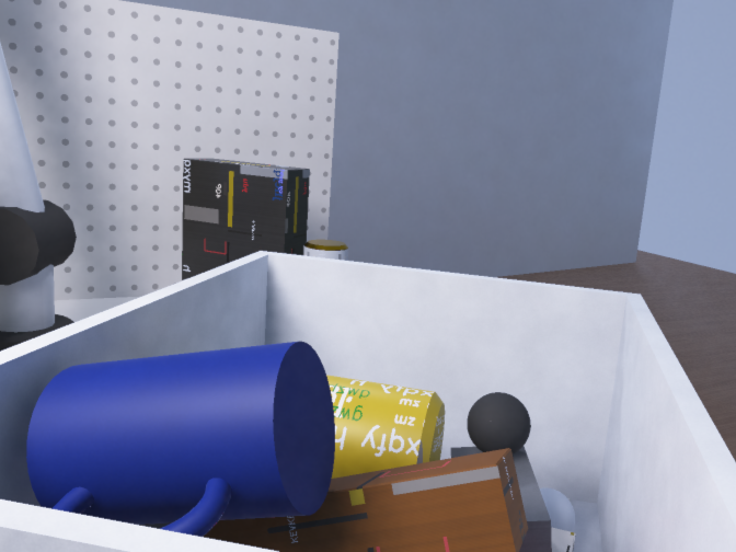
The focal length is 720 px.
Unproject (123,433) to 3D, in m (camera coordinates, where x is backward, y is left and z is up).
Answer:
(-0.288, 0.095, -0.062)

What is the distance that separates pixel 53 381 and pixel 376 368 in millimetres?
297

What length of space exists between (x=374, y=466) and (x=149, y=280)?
30.40 inches

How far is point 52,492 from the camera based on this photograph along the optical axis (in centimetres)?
29.8

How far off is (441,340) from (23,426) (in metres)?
0.313

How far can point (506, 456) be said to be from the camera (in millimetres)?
321

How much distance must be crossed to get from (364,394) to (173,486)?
160 millimetres

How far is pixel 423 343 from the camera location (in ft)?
1.843

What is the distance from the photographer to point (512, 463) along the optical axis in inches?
13.00

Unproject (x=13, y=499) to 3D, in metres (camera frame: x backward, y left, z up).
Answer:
(-0.323, 0.153, -0.097)

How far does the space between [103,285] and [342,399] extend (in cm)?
74.4

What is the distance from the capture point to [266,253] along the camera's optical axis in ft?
1.914

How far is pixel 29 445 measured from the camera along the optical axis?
29.9cm

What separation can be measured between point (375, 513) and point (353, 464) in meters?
0.097

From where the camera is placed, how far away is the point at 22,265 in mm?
752

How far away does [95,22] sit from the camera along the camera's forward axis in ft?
3.248

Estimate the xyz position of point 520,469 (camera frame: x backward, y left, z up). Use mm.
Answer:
(-427, -92, -116)

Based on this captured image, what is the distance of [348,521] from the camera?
313 millimetres
